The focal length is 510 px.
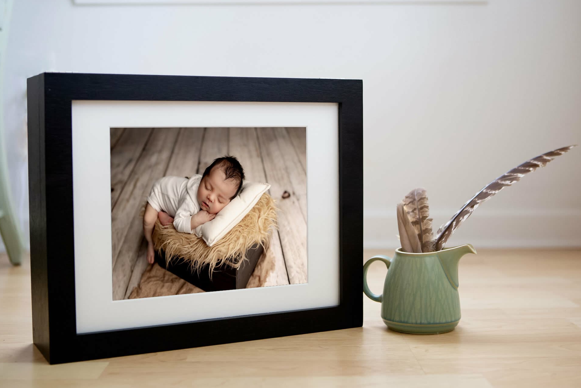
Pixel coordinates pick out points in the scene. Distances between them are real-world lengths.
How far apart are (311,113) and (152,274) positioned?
310 millimetres

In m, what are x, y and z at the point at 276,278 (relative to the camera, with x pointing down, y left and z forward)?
(0.12, 0.02, 0.72)

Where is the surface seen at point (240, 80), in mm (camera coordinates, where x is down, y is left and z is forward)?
(-152, 67, 680)

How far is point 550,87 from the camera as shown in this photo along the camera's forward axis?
1.45m

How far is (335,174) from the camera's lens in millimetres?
735

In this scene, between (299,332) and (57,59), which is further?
(57,59)

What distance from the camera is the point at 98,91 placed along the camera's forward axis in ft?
2.04

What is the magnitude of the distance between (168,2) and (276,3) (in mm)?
294

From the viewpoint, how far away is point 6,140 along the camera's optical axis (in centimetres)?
141

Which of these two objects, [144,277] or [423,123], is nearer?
[144,277]

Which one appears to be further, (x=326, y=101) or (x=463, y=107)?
(x=463, y=107)

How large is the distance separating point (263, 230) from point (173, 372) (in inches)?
8.9

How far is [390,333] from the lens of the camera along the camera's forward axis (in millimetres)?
731

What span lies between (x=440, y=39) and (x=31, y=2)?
3.72ft

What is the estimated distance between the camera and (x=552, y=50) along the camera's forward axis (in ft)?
4.73

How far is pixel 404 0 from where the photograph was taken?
4.64 ft

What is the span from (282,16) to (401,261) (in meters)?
0.93

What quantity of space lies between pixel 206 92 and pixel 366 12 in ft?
2.98

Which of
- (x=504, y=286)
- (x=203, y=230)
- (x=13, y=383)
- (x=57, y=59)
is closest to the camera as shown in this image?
(x=13, y=383)

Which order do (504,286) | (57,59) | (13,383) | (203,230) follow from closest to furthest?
(13,383) < (203,230) < (504,286) < (57,59)

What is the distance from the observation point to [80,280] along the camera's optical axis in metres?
0.63

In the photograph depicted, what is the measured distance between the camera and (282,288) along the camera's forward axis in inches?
28.2

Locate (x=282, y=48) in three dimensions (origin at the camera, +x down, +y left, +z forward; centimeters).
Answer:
(-41, 2, 143)
